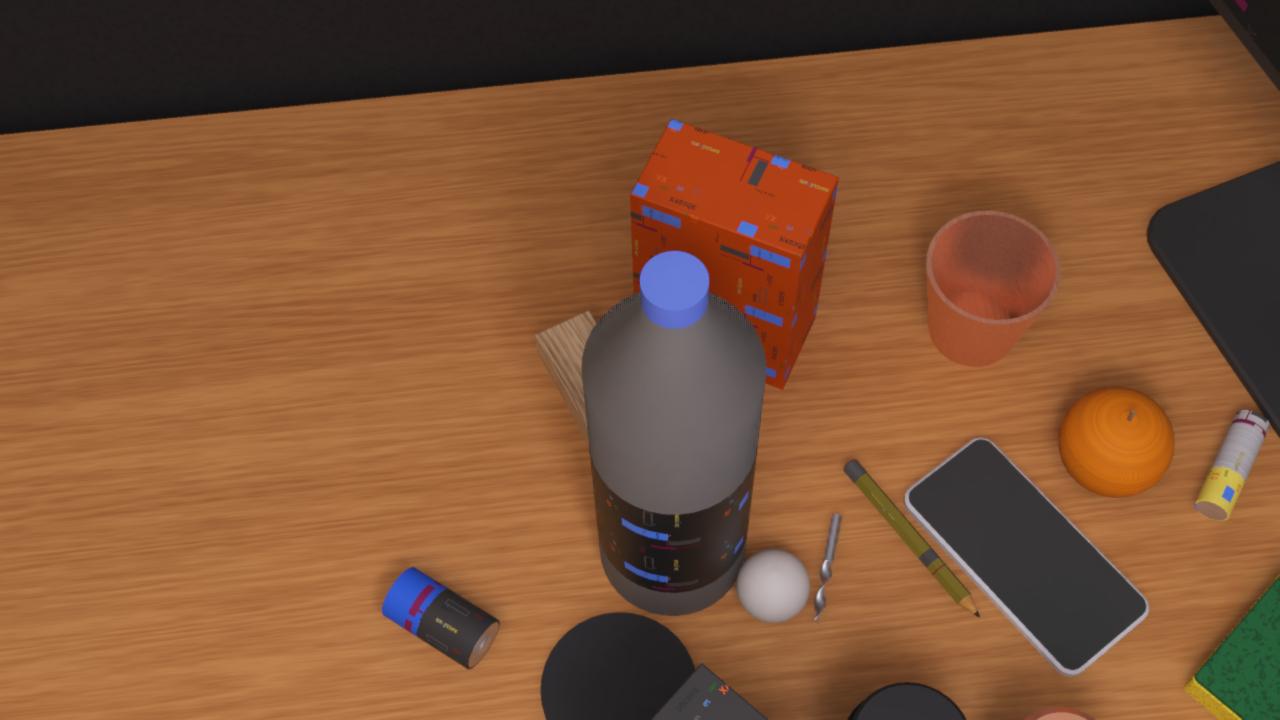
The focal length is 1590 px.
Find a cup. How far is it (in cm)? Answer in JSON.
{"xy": [987, 285], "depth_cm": 102.7}
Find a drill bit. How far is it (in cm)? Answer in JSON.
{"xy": [827, 563], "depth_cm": 94.5}
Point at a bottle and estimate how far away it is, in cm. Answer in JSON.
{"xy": [673, 437], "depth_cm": 72.9}
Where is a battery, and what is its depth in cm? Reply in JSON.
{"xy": [1232, 465], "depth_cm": 95.5}
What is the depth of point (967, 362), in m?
1.008
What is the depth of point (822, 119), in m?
1.107
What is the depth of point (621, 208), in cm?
107.5
